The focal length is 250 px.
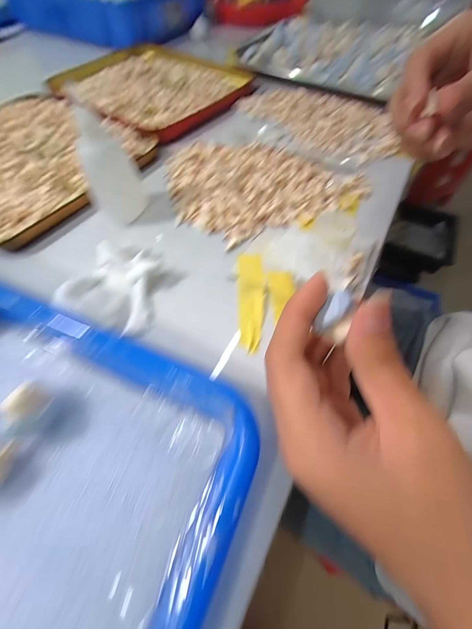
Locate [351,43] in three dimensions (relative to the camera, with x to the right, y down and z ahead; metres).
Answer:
(0.170, -0.397, 0.366)

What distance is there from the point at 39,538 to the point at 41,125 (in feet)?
1.33

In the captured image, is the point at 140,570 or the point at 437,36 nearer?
the point at 140,570

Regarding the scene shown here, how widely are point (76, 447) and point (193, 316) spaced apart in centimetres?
10.2

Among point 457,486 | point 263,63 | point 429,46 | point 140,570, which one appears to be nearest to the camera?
point 457,486

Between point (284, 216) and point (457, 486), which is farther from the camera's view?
point (284, 216)

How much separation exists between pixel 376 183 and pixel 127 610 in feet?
1.13

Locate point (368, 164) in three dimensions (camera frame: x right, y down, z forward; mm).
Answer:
(142, -162, 269)

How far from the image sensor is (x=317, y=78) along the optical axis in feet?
1.13

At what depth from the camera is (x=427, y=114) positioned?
15.3 centimetres

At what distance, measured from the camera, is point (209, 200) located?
0.23 meters

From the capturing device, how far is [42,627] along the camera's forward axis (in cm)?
10.1

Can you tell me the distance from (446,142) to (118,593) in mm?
298

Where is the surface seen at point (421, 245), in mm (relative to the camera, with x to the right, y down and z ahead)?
(851, -315, 1149)

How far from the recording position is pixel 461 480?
0.09 meters

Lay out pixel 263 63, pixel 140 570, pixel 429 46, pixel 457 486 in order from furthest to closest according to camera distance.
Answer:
pixel 263 63
pixel 429 46
pixel 140 570
pixel 457 486

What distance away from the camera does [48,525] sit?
4.65 inches

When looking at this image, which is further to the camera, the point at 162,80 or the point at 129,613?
the point at 162,80

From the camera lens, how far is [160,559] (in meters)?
0.11

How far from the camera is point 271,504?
0.13m

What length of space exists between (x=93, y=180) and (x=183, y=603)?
264 millimetres

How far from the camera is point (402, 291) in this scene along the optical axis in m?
1.04

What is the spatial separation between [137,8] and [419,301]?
1224 millimetres
